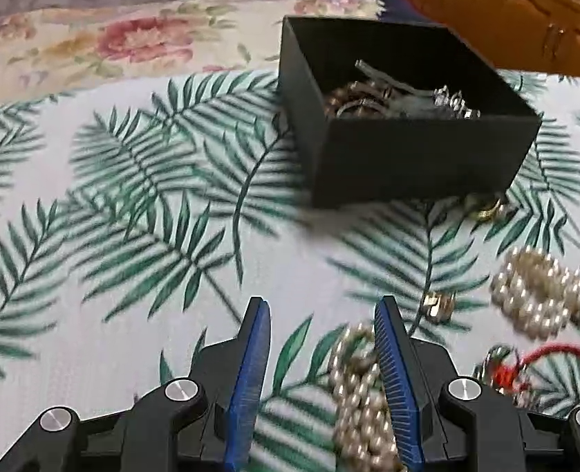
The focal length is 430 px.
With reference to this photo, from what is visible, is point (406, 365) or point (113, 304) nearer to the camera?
point (406, 365)

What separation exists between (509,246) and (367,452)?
5.49 inches

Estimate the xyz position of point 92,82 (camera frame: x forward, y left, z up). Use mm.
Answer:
(831, 446, 331)

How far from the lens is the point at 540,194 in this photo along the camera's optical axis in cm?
24.5

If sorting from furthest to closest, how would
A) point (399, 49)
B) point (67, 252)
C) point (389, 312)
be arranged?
point (399, 49), point (67, 252), point (389, 312)

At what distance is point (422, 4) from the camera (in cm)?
186.1

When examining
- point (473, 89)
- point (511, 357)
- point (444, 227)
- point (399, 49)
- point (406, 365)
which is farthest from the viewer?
point (399, 49)

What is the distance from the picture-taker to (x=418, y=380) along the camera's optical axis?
0.083 metres

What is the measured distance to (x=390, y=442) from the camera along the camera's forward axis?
0.141m

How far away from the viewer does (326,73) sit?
289 millimetres

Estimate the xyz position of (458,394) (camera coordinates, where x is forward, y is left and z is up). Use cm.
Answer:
(7.6, -3.3, -3.2)

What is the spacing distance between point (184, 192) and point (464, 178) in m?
0.155

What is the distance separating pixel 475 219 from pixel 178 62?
0.877 m

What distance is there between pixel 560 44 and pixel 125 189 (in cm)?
155.2

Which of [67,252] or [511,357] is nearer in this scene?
[511,357]

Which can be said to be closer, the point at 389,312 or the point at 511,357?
the point at 389,312

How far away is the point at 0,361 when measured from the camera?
0.148m

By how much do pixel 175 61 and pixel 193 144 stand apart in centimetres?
78.1

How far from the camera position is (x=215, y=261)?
195mm

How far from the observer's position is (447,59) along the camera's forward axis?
28.2 cm

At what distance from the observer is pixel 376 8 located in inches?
49.84

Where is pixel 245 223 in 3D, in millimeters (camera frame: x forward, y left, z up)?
(211, 22, 6)

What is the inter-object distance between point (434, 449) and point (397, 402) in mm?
18
